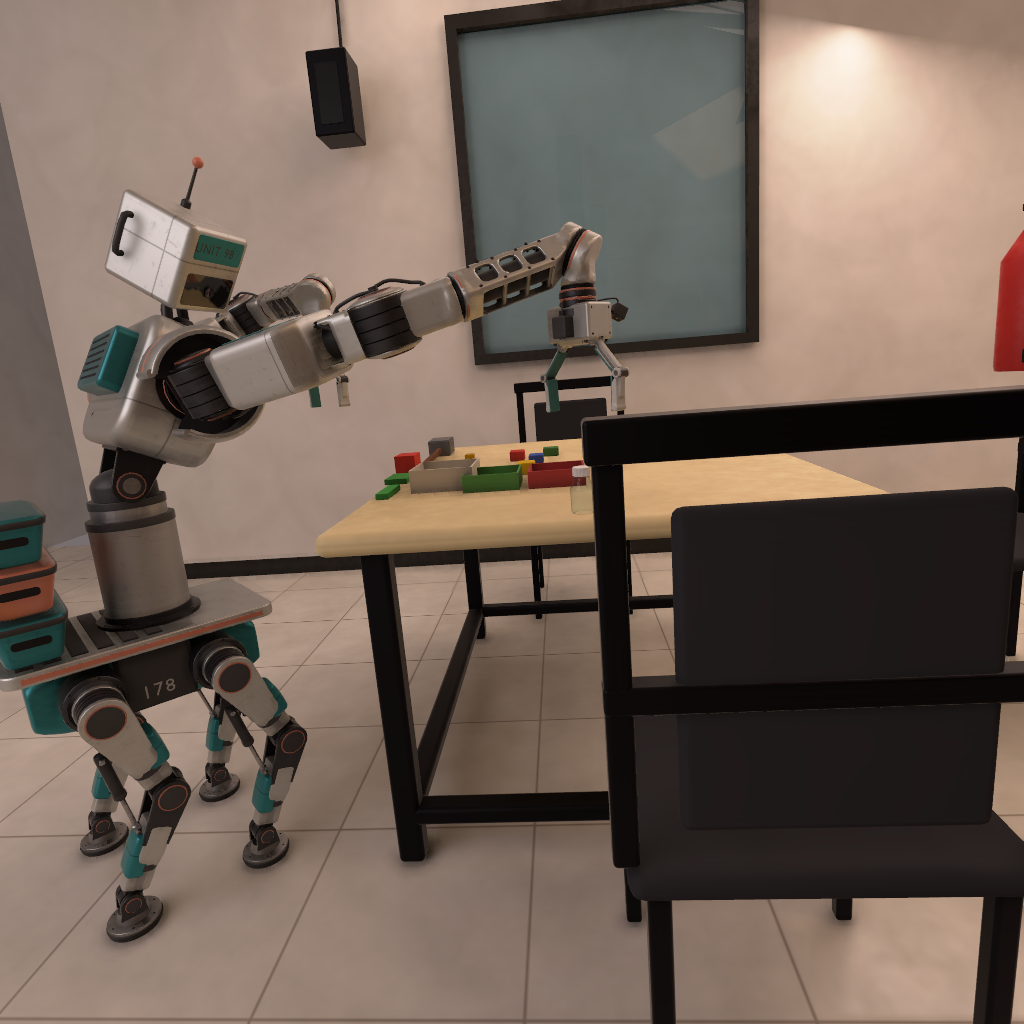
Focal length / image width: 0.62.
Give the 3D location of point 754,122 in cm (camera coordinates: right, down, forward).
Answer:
(110.6, -177.7, 297.0)

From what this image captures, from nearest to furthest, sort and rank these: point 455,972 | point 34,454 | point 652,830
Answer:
point 652,830 → point 455,972 → point 34,454

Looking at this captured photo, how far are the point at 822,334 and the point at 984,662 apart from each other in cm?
294.8

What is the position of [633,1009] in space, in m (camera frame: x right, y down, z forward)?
(0.193, 0.790, 1.033)

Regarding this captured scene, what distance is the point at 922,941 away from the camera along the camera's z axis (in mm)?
1110

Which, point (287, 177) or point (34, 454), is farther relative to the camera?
point (34, 454)

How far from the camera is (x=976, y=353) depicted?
316.1cm

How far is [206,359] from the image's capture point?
1.078 m

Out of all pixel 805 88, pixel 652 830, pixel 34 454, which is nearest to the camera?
pixel 652 830

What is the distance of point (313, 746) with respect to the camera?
186.7 centimetres

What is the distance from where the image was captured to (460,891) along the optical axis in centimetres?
129.8

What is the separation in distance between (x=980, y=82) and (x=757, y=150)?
39.70 inches

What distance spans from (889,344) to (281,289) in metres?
2.888

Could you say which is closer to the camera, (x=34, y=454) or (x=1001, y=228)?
(x=1001, y=228)

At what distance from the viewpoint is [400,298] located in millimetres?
986

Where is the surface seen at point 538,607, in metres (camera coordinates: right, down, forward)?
(0.101, 0.363, 2.475)

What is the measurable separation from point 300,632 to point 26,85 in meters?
3.038

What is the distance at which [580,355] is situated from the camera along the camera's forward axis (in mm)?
3245

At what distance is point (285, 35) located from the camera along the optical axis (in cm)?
307.3

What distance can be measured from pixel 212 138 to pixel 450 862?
3423 millimetres

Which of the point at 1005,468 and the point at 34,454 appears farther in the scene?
the point at 34,454

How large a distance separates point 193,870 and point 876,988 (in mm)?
1328

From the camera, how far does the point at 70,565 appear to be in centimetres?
424.7
